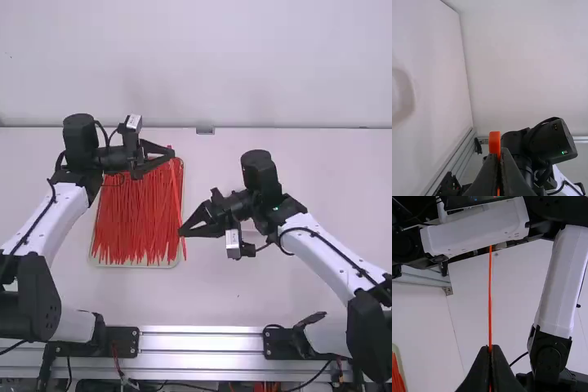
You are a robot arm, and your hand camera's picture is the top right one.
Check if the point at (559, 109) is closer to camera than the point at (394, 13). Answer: nope
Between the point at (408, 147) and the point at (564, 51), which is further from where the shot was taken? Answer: the point at (564, 51)
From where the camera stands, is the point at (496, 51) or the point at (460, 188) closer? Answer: the point at (460, 188)
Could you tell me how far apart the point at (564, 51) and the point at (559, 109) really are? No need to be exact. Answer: 347 mm
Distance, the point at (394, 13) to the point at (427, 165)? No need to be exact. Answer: 477 mm
